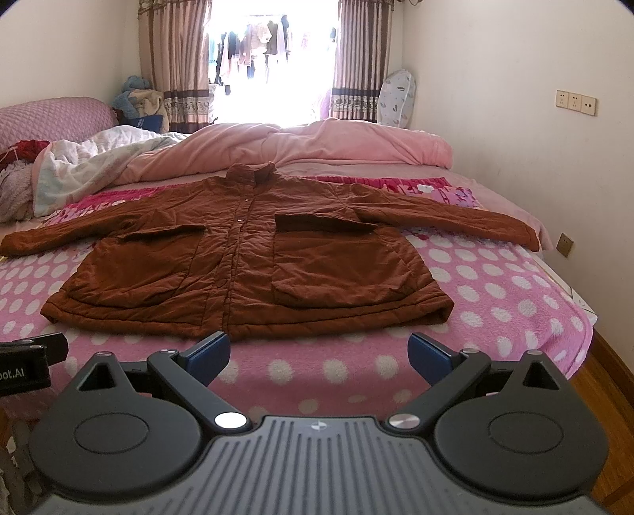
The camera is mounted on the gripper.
Operator: Does the cuff at pixel (529, 238) appear closer to the camera than point (141, 133) in this picture?
Robot: yes
Operator: What's the range from the camera to point (228, 254)? (Unit: centimetres) Digits only.
Robot: 42.7
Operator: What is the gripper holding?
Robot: Nothing
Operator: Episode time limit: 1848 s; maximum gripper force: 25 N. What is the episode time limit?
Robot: 1848 s
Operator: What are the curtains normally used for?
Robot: Blocking light and giving privacy
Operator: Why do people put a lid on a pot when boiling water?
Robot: It keeps the heat in so the water boils faster.
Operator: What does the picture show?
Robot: A brown jacket lies spread out on a bed with pink polka-dot bedding, with a black and grey gripper in front and a bright window behind.
